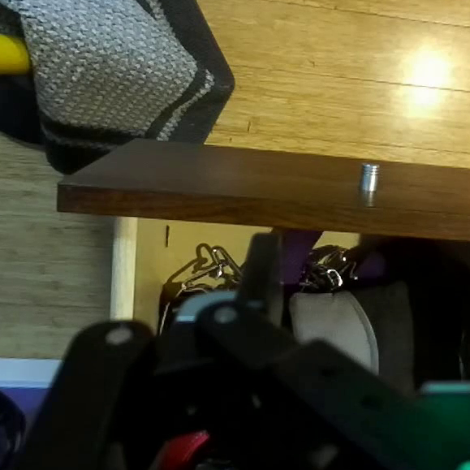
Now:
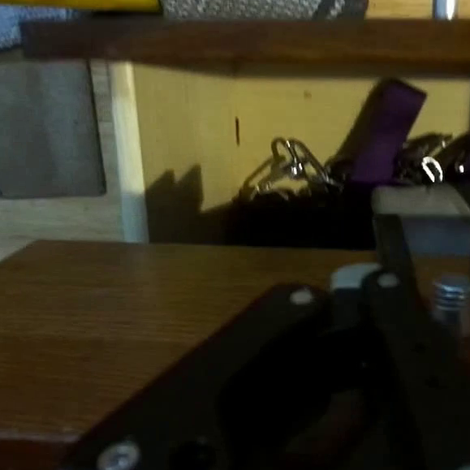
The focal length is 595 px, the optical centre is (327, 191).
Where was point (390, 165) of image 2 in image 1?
[298, 270]
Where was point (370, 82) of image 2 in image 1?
hidden
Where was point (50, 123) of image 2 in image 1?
out of view
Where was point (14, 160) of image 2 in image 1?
out of view
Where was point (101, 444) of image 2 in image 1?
on the gripper
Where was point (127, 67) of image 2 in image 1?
[135, 215]
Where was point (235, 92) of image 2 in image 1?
hidden
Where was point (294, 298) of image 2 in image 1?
on the gripper
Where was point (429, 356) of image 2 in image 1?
on the gripper
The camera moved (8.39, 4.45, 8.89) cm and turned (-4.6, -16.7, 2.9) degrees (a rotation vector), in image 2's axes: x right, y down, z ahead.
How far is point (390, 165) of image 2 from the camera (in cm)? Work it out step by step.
Match in image 1: (298, 270)
Lens distortion: small
Without the rotation = (298, 270) rotated by (4.6, 16.7, -2.9) degrees = (477, 220)
Disparity in x = 477 - 390 = 87 px
Pixels from centre = 477 - 327 = 150 px
Depth = (focal length * move right - pixels from centre * move ahead) / disparity = (595 * 8.39 - 150 * 8.89) / 87 = (4992.05 - 1333.5) / 87 = 3658.55 / 87 = 42.1 cm
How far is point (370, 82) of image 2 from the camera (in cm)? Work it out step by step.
Match in image 1: hidden, so can't triangulate
Depth by eye ≈ 41.9 cm
